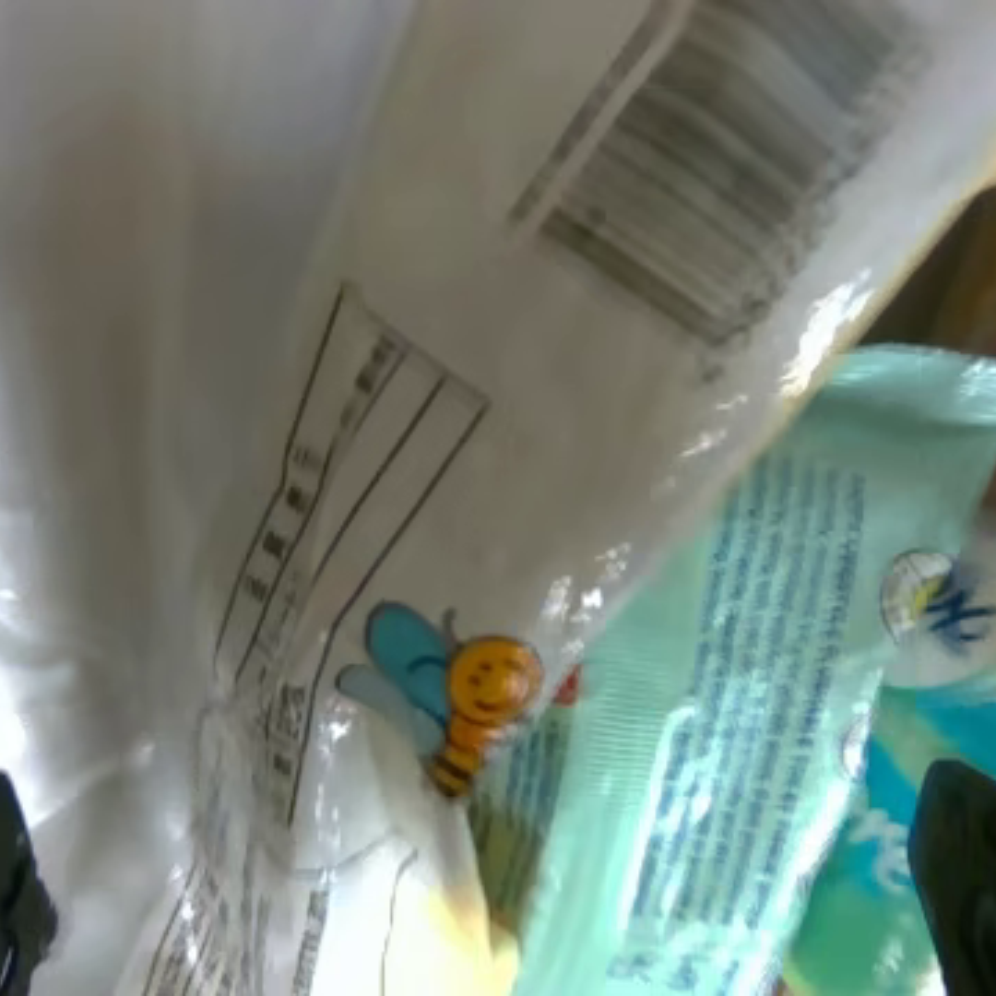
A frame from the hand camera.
(1) pointing at the mint packet seen at 778,585: required horizontal and vertical move
Give it in mm.
Solution: right 34, up 20
(2) I'd like the distance from the camera to the mint packet seen at 778,585. Give it in mm.
Solution: 99
